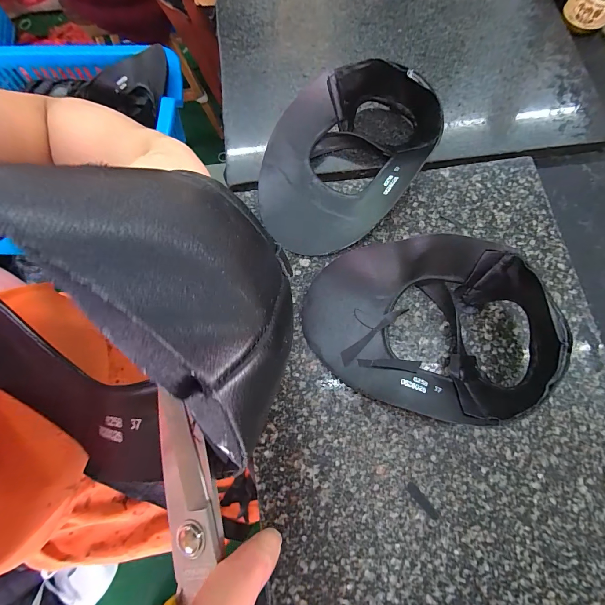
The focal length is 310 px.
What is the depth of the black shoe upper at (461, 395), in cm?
28.4
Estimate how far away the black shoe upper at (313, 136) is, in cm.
34.5
